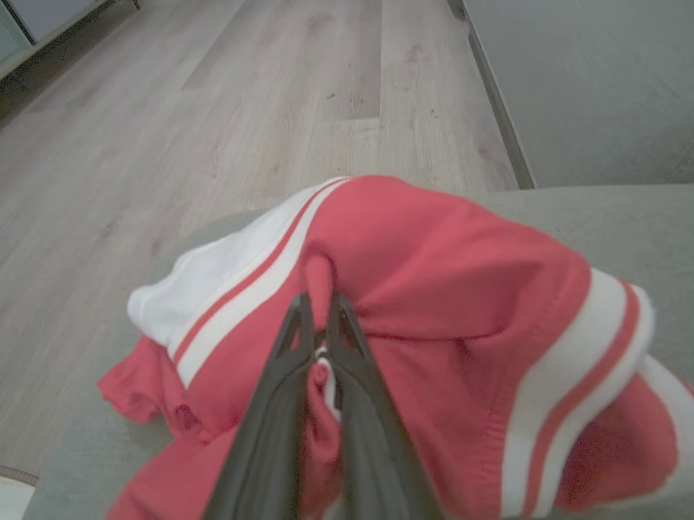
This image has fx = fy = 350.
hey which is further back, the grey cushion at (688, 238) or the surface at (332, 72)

the surface at (332, 72)

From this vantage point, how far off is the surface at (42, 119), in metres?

1.369 metres

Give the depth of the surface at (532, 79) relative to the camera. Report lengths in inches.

25.8 inches

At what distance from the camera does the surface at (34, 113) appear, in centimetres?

143.0 centimetres

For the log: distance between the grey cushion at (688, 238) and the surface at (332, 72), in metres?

1.220 metres

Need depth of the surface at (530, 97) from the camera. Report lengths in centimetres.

66.5 centimetres

